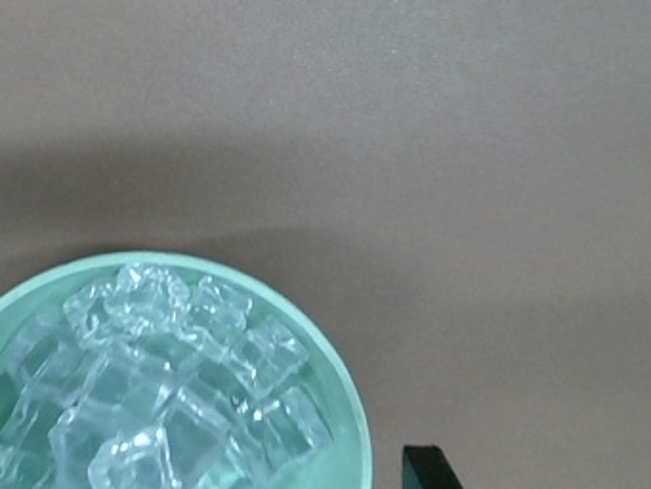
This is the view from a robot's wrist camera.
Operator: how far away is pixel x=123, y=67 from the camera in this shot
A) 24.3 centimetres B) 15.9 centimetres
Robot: A)
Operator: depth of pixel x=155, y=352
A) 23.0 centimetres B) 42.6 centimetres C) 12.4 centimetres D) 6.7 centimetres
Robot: A)
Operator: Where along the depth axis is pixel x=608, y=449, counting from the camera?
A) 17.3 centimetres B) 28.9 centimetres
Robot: B)
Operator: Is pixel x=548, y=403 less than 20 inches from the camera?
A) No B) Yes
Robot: B)
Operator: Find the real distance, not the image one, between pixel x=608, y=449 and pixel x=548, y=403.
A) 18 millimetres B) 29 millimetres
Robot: B)
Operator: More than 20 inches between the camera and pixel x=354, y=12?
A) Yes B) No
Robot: B)
